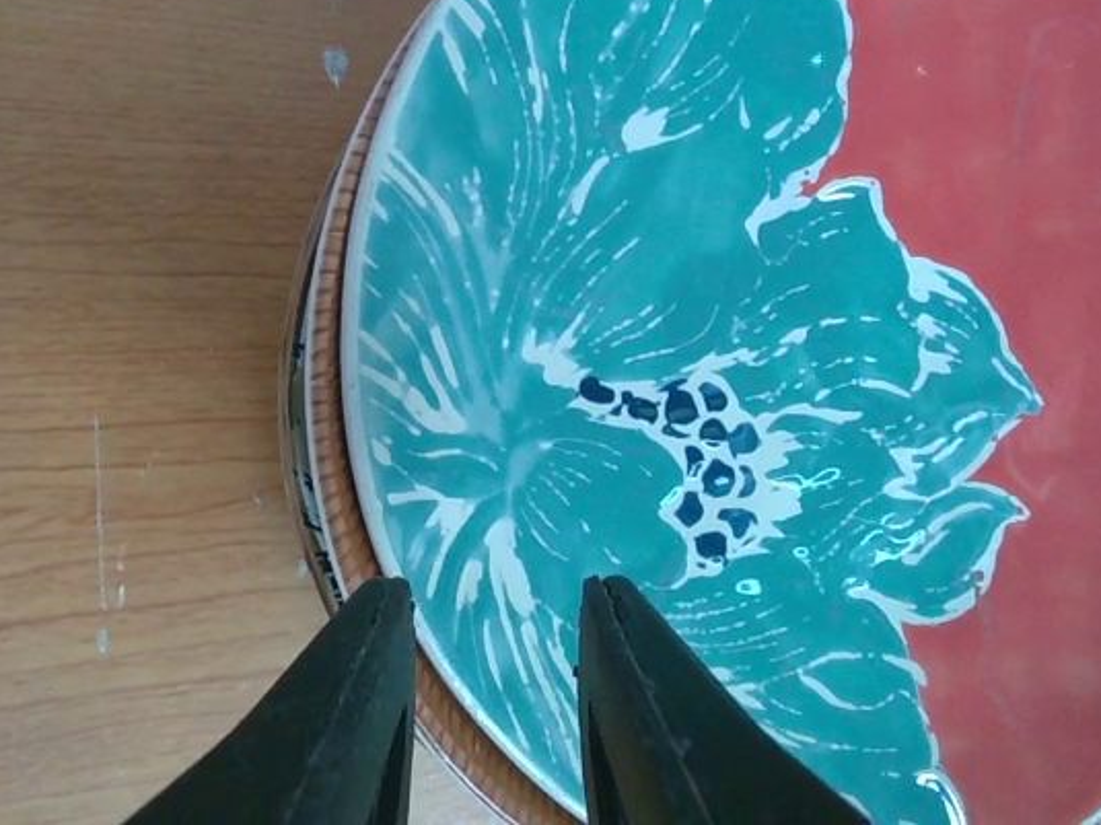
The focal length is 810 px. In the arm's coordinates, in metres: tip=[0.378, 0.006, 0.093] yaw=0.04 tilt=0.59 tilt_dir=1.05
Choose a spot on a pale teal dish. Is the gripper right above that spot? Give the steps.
Pale teal dish: pixel (643, 356)
Going straight down, the gripper lands at: (417, 561)
Error right in the image ≈ 0.045 m
Error up in the image ≈ 0.033 m
Image right, in the arm's axes = (cos(yaw), sin(yaw)) = (cos(0.04), sin(0.04)) = (0.999, 0.040)
Image up, in the arm's axes = (-sin(yaw), cos(yaw)) = (-0.040, 0.999)
Move = error right · image right + error up · image up = 0.045 · (0.999, 0.040) + 0.033 · (-0.040, 0.999) = (0.044, 0.035) m
Goal = tip + move = (0.378, 0.006) + (0.044, 0.035) = (0.422, 0.041) m
Distance to move = √(0.044² + 0.035²) = 0.056 m
Lined up (within 0.02 m)? 0.056 ≥ 0.02, so no
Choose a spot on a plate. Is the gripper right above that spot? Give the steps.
Plate: pixel (748, 299)
Going straight down, the gripper lands at: (417, 561)
Error right in the image ≈ 0.068 m
Error up in the image ≈ 0.044 m
Image right, in the arm's axes = (cos(yaw), sin(yaw)) = (cos(0.04), sin(0.04)) = (0.999, 0.040)
Image up, in the arm's axes = (-sin(yaw), cos(yaw)) = (-0.040, 0.999)
Move = error right · image right + error up · image up = 0.068 · (0.999, 0.040) + 0.044 · (-0.040, 0.999) = (0.066, 0.047) m
Goal = tip + move = (0.378, 0.006) + (0.066, 0.047) = (0.444, 0.053) m
Distance to move = √(0.066² + 0.047²) = 0.081 m
Lined up (within 0.02 m)? 0.081 ≥ 0.02, so no
